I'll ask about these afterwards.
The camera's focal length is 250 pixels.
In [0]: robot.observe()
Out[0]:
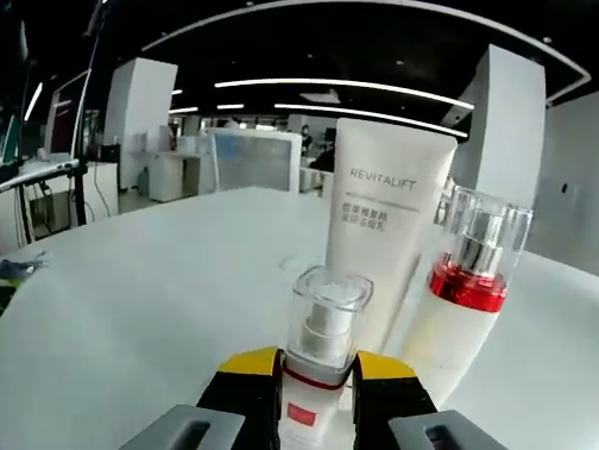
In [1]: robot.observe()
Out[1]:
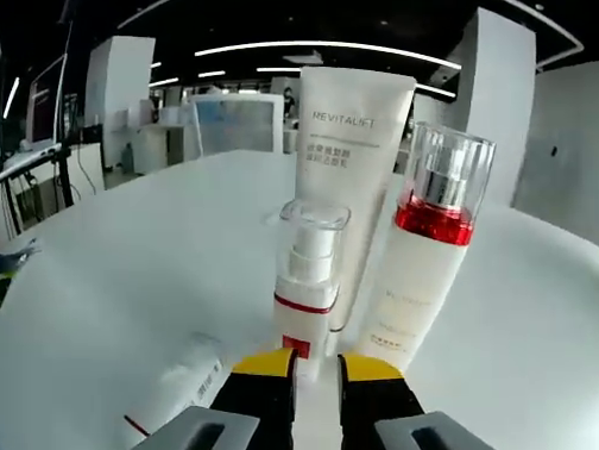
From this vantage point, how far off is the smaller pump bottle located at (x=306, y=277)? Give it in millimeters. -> 110 mm.
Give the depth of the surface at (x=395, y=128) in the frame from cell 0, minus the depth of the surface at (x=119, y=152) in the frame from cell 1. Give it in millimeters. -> -3303 mm.
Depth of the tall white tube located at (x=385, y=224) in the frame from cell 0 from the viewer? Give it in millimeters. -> 110 mm.
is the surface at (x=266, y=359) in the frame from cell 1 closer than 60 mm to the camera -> Nope.
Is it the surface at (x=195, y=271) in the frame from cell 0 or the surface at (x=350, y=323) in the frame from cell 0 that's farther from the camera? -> The surface at (x=195, y=271) in the frame from cell 0.
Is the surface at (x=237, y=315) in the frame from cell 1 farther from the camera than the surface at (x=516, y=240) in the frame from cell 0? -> Yep.
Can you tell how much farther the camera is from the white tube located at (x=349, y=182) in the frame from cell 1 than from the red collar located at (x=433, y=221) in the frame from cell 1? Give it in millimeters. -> 20 mm.
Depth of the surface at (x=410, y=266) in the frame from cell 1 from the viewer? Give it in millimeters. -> 99 mm.
